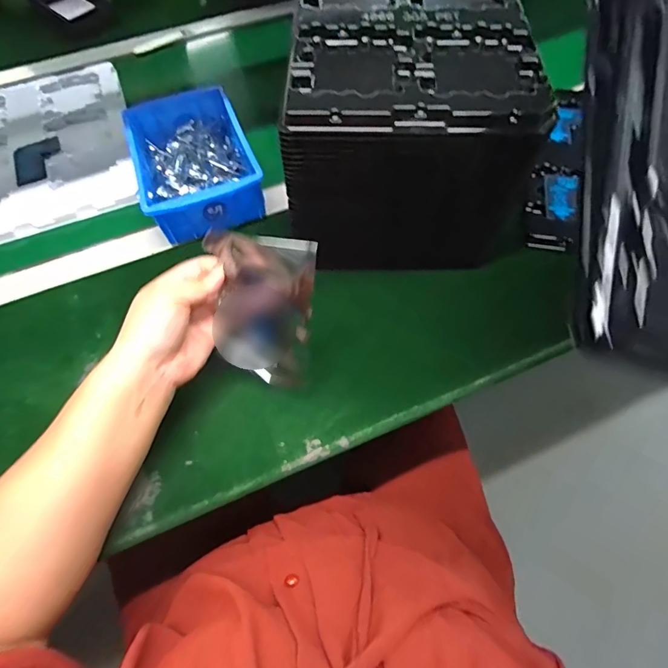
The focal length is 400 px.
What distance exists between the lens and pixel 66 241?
52.8 centimetres

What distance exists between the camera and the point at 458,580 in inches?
13.65

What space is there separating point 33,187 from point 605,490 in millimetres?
1058

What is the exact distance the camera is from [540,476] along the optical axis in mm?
914

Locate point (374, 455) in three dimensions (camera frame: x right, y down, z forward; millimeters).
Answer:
(64, 194, 647)

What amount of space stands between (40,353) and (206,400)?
0.643 ft

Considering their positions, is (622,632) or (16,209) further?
(622,632)

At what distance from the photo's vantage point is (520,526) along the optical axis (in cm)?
90.6

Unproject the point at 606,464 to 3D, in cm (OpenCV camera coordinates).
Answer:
(53.2, 25.4, 78.9)

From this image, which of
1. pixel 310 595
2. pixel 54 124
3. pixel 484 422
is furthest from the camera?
pixel 484 422

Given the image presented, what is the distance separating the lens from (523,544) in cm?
87.7

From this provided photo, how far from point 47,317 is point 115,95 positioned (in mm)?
392

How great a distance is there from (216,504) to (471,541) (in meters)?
0.306

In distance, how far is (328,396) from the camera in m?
0.383

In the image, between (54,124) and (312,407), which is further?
(54,124)

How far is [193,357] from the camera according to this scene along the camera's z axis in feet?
1.080

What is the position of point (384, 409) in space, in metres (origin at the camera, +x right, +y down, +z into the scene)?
(0.047, 0.070, 0.378)

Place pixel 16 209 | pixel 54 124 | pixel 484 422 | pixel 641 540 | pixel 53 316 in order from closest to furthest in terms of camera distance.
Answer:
1. pixel 53 316
2. pixel 16 209
3. pixel 54 124
4. pixel 641 540
5. pixel 484 422

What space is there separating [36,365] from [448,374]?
422 millimetres

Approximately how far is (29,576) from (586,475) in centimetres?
90.8

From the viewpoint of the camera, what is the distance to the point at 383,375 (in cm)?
39.6

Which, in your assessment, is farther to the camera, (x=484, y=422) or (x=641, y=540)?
(x=484, y=422)

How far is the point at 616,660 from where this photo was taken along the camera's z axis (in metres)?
0.616
